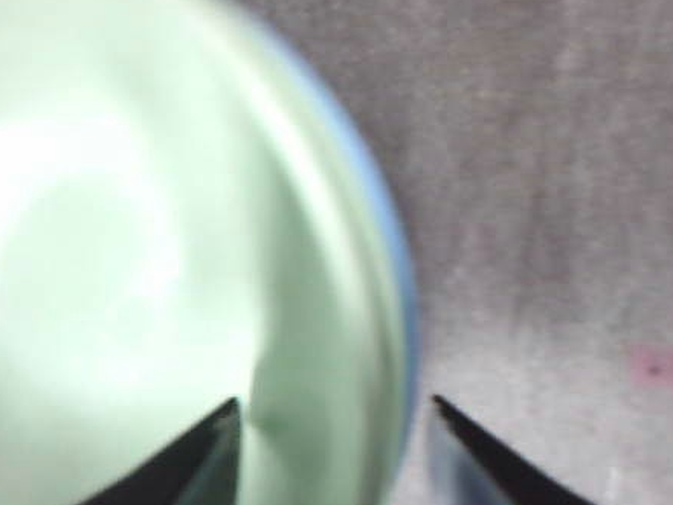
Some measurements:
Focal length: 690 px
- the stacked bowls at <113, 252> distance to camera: 17.1 cm
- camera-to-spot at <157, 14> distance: 15.5 cm
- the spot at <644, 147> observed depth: 15.0 cm
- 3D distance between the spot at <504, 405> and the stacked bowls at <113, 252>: 10.2 cm
